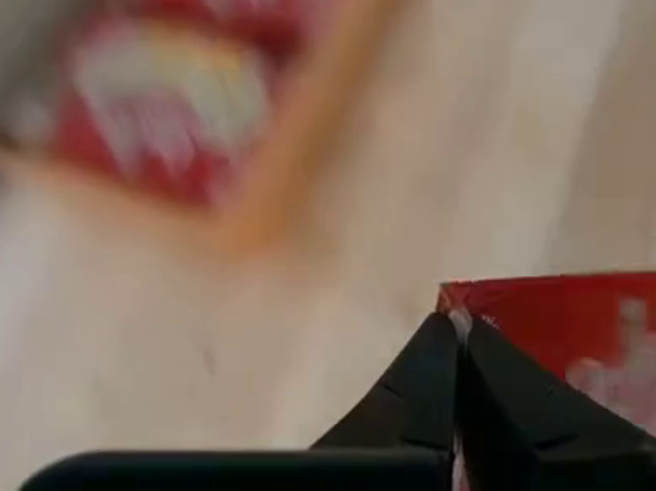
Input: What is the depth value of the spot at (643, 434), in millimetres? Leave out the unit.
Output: 56
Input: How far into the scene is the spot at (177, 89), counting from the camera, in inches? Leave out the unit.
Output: 11.7
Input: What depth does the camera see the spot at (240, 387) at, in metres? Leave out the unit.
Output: 0.260
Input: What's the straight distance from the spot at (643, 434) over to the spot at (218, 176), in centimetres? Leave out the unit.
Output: 24.1
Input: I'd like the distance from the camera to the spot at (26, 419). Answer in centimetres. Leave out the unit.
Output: 27.9
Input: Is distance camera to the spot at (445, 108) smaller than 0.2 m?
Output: no
